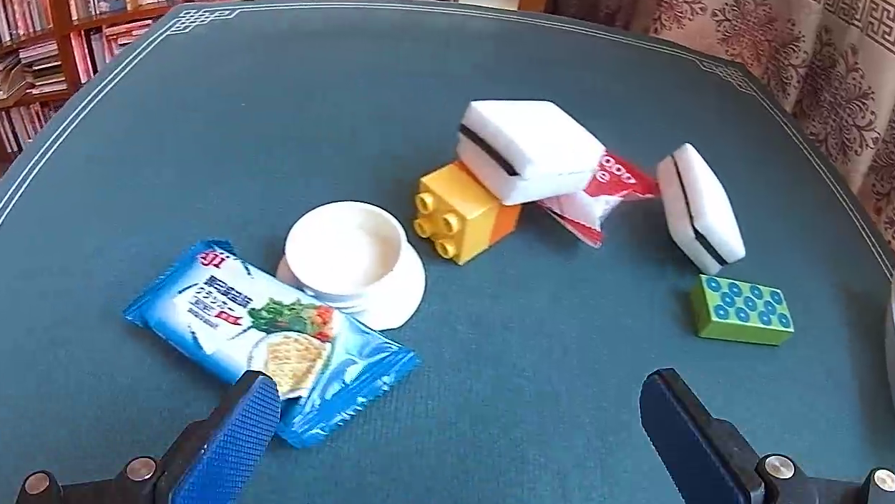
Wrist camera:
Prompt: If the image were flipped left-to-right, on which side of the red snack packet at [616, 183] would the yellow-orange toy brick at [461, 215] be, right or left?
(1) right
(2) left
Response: 1

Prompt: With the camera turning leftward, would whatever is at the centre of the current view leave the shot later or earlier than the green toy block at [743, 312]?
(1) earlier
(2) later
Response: 2

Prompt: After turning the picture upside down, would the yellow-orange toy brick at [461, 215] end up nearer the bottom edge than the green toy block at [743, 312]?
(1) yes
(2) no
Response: 1

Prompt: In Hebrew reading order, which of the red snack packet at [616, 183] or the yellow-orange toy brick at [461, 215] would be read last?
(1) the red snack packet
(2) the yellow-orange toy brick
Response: 2

